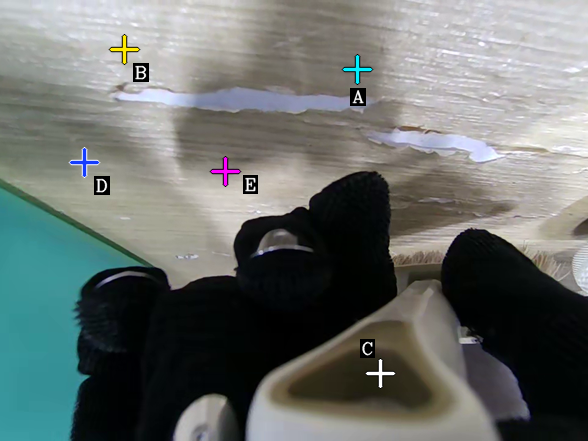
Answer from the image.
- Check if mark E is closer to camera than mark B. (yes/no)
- no
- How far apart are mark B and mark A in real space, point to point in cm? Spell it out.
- six centimetres
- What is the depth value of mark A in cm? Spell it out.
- nine centimetres
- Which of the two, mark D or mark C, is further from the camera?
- mark D
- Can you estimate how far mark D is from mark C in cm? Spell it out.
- eleven centimetres
